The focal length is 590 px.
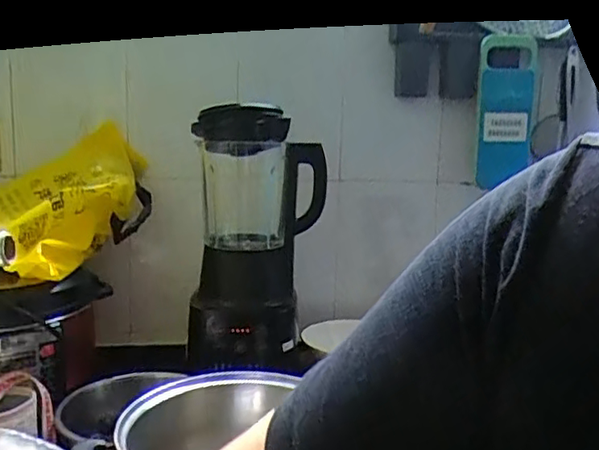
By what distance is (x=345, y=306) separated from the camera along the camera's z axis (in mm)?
1136

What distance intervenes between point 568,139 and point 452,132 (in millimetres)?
226

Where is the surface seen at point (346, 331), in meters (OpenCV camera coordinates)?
(0.092, 0.208, 1.143)

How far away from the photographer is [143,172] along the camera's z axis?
1.007m

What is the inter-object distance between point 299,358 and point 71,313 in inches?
15.72

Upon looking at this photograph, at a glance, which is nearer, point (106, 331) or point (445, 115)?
point (106, 331)

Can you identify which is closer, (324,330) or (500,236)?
(500,236)

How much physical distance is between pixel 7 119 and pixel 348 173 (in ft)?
2.163

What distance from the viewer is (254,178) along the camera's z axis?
3.126ft

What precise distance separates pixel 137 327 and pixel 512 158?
0.767m

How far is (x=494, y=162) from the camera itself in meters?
1.104

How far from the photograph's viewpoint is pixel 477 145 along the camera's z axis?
1.112 meters

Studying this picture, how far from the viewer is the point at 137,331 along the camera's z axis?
1.072m

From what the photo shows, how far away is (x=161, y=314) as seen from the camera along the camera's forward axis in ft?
3.578

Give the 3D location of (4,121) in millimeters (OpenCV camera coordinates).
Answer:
(-573, -201, 1139)

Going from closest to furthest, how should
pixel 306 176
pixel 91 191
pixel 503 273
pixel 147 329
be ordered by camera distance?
pixel 503 273, pixel 91 191, pixel 306 176, pixel 147 329

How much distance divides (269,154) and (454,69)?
419mm

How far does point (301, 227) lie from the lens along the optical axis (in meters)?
0.967

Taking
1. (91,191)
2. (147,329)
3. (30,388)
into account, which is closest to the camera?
(30,388)

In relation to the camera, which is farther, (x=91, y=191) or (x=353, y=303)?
(x=353, y=303)

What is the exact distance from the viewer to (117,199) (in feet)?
2.998

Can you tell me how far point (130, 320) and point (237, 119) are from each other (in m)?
0.424

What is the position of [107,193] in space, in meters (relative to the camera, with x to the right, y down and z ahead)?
(-0.294, -0.047, 0.897)
